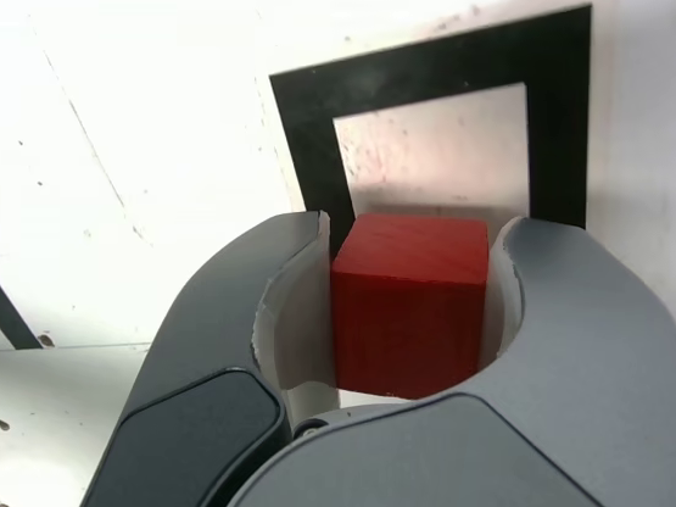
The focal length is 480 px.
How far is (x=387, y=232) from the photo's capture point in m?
0.142

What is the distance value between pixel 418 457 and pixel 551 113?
0.129 m

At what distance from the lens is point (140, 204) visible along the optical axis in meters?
0.194

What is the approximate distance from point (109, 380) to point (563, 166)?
24.6 cm

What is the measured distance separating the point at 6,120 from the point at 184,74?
82mm

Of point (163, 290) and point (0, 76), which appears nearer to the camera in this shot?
point (0, 76)

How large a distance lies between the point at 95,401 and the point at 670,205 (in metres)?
0.293

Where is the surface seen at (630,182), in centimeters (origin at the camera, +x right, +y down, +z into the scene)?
(9.5, -2.3, 15.6)

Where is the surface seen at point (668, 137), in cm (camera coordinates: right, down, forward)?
(10.1, -3.6, 14.7)

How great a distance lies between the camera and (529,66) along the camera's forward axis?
0.144 meters

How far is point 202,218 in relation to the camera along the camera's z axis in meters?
0.192

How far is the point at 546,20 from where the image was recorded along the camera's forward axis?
0.137m

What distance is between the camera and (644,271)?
0.171m

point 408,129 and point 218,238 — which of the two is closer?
point 408,129

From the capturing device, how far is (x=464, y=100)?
0.499 feet

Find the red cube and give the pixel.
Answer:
(409,304)

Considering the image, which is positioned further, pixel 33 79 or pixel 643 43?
pixel 33 79

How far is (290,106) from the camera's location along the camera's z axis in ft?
0.535
